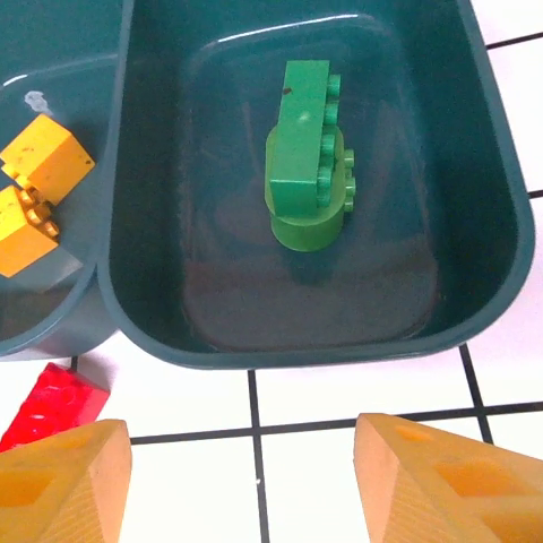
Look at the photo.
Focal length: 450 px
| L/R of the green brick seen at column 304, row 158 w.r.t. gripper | right |
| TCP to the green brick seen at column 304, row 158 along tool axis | 5 inches |
